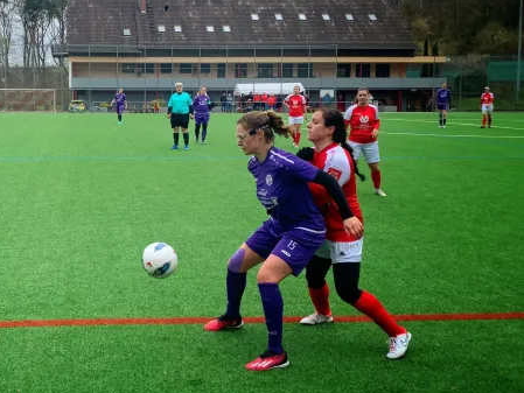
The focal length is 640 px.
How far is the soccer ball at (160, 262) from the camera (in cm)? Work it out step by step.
Opposite edges: (160, 241), (160, 278)
Real size: about 27.0 cm
Apparent size = 278 - 241 = 37 px
Depth = focal length * real size / apparent size = 640 * 27.0 / 37 = 467.0 cm
